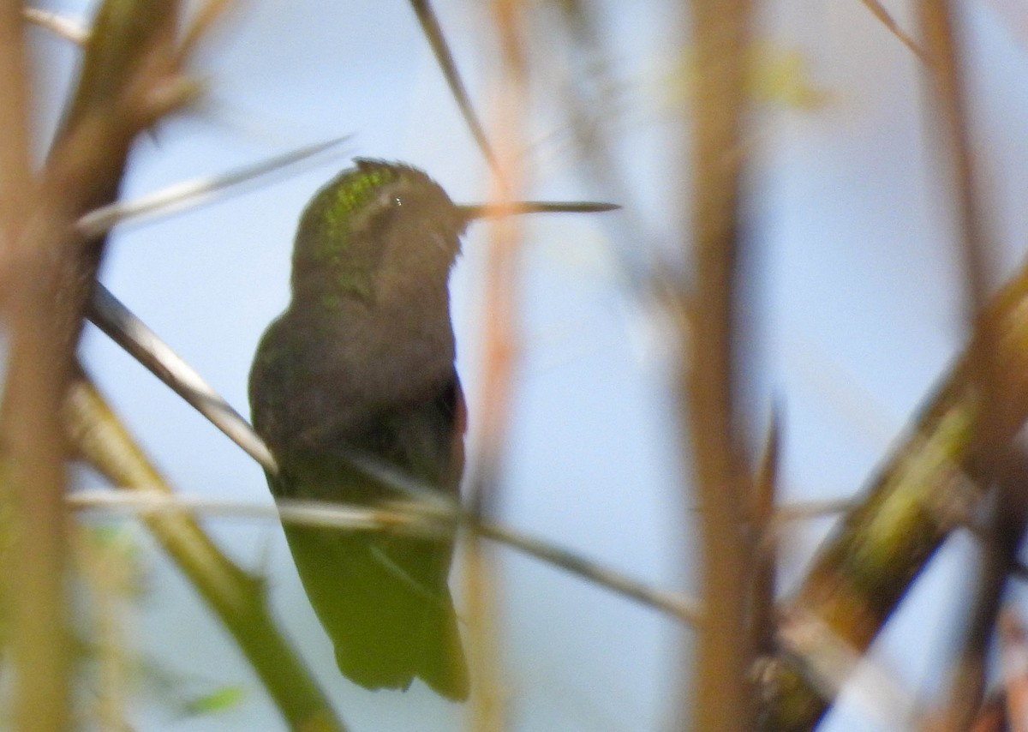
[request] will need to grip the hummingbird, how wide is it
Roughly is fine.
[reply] 27 mm
